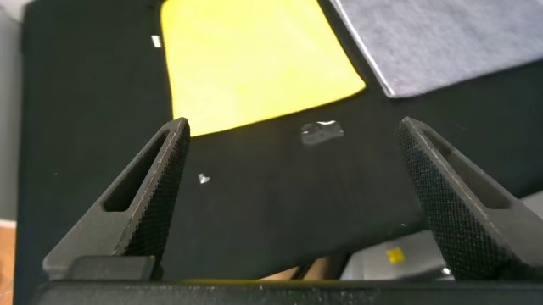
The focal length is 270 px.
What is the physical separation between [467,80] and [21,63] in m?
0.740

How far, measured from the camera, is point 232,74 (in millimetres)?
432

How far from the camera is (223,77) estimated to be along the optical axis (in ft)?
1.412

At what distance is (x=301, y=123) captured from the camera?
1.304ft

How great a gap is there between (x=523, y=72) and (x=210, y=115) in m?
0.483

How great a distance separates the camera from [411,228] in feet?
1.100

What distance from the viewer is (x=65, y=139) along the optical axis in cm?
40.6

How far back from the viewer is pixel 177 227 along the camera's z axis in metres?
0.347

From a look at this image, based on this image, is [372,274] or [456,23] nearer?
[372,274]

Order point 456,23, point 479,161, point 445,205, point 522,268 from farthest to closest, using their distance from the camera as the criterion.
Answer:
1. point 456,23
2. point 479,161
3. point 445,205
4. point 522,268

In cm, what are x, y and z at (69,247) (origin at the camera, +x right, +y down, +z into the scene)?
(-4.8, 2.4, 6.6)

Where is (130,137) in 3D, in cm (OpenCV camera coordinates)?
(-20.0, -2.0, 40.2)

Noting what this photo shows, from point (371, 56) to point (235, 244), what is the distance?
0.351 metres

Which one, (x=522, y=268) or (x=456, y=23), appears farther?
(x=456, y=23)

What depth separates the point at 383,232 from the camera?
33.4cm

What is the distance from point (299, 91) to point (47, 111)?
397 millimetres

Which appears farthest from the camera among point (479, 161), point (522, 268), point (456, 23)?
point (456, 23)

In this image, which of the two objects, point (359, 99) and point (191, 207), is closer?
point (191, 207)

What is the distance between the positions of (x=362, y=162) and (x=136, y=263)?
34.8 centimetres

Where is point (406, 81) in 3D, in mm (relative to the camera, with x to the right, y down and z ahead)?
(214, -106, 415)

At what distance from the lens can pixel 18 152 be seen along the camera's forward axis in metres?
0.405

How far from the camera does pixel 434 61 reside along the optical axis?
1.407 feet

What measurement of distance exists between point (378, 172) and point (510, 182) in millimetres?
168
